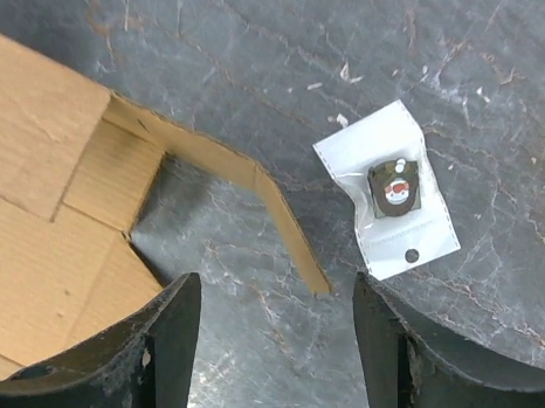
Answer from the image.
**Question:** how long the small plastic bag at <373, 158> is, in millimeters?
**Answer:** 83 millimeters

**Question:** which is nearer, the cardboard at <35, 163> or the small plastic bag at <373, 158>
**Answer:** the cardboard

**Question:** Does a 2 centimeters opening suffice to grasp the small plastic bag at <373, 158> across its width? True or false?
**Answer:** false

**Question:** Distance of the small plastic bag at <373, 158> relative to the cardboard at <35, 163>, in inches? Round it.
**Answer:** 6 inches

